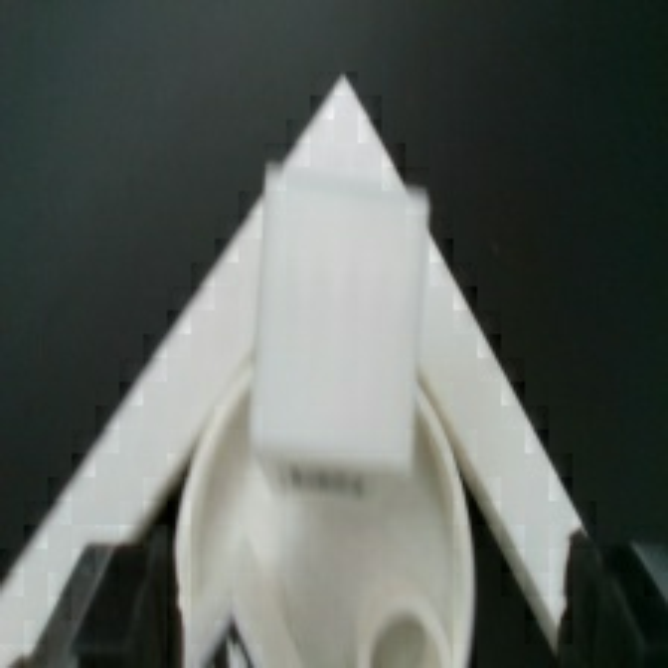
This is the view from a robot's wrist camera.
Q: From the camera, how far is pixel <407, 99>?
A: I'd say 191 millimeters.
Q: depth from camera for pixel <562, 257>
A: 191 millimeters from the camera.
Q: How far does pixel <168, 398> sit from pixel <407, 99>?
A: Around 112 millimeters, point to point.
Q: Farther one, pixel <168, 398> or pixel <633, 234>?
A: Pixel <633, 234> is the farther one.
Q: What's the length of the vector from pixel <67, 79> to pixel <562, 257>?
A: ~202 millimeters
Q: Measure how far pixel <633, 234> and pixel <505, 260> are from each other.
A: 53 millimeters
